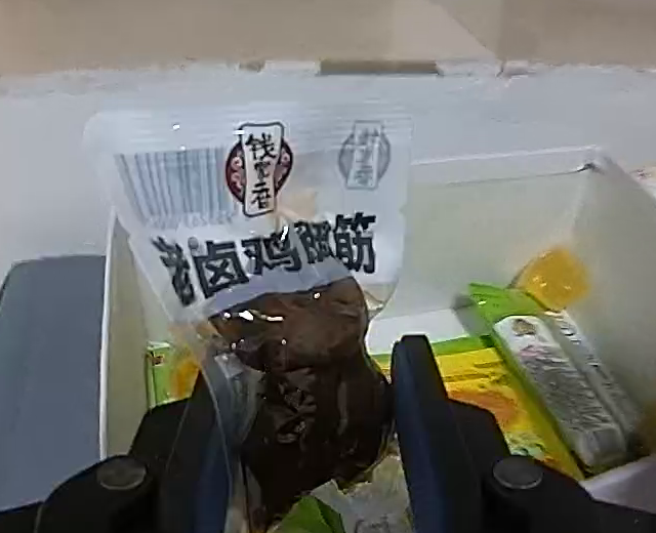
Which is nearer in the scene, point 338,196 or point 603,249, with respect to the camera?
point 338,196

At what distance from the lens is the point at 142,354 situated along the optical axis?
1.009 feet

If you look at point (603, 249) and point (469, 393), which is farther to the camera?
point (603, 249)

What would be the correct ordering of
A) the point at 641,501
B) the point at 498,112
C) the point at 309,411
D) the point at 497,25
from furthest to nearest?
1. the point at 497,25
2. the point at 498,112
3. the point at 641,501
4. the point at 309,411

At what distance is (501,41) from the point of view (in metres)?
0.478

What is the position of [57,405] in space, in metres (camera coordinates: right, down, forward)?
(-0.153, 0.083, 0.333)

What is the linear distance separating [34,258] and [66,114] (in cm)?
13.0

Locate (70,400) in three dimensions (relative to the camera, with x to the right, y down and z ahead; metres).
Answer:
(-0.147, 0.080, 0.337)

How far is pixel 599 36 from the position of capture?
51.6cm

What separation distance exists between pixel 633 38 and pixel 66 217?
1.745 ft

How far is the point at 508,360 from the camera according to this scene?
0.347 metres

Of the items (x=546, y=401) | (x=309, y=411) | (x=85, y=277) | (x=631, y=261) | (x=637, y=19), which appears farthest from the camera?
(x=637, y=19)

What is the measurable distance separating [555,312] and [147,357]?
0.256m

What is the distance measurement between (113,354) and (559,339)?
251 millimetres

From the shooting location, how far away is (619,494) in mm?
194

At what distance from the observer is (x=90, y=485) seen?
0.076m

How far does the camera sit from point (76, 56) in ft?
1.331

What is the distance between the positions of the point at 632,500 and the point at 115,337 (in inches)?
8.11

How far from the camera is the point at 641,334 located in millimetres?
339

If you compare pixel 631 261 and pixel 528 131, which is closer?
pixel 631 261

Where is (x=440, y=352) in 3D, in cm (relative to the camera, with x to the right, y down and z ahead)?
(6.5, 5.1, 36.3)

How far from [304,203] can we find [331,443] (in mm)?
46

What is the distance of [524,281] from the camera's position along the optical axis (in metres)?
0.401
